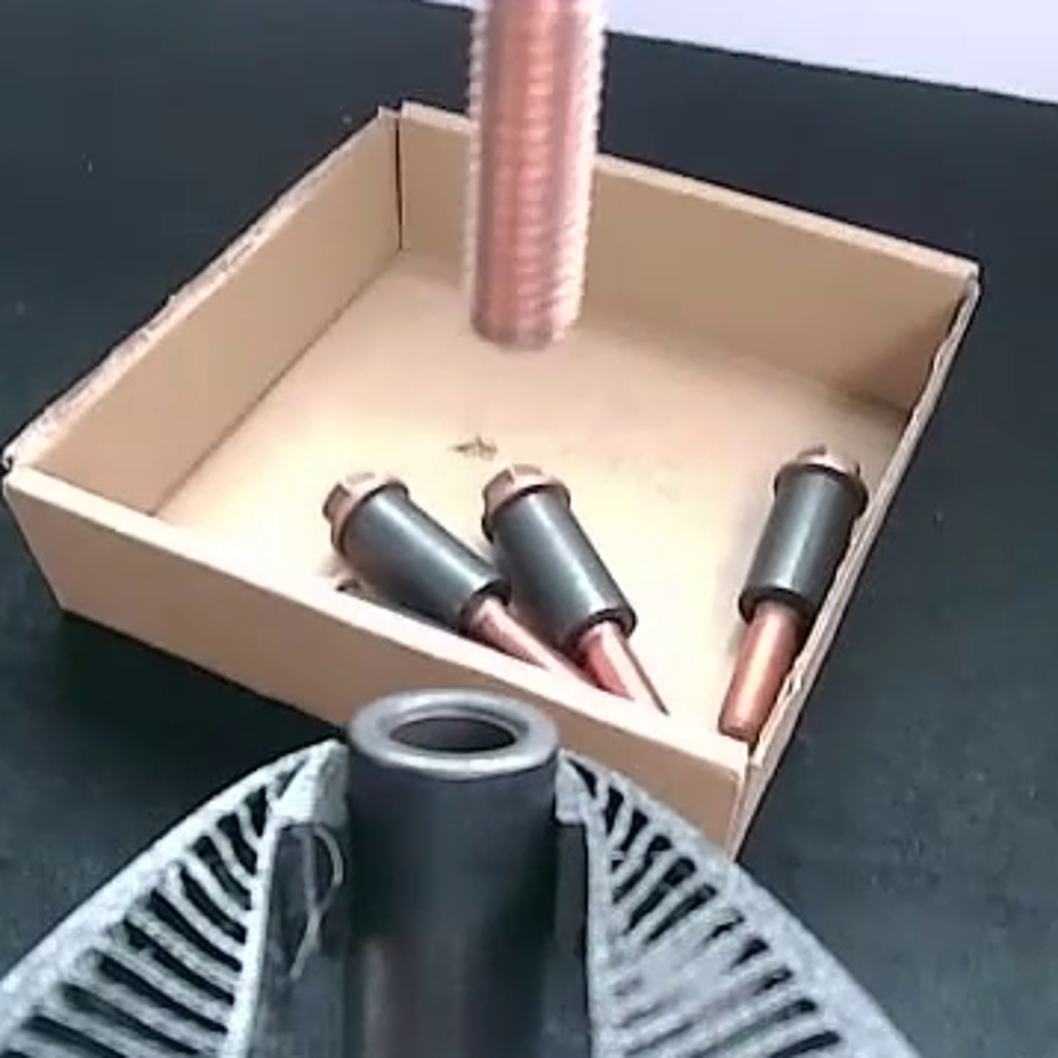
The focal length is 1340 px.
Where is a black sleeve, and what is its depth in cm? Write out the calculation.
Position in the image: (450, 938)
Edge pixels: (353, 913), (554, 913)
Size in pixels = 554 - 353 = 201 px
Physical size ~ 1.8 cm
Depth = focal length * physical size / size in pixels = 1340 * 1.8 / 201 = 12.0 cm
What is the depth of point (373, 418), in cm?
33.6
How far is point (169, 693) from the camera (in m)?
0.28
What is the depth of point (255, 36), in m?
0.47
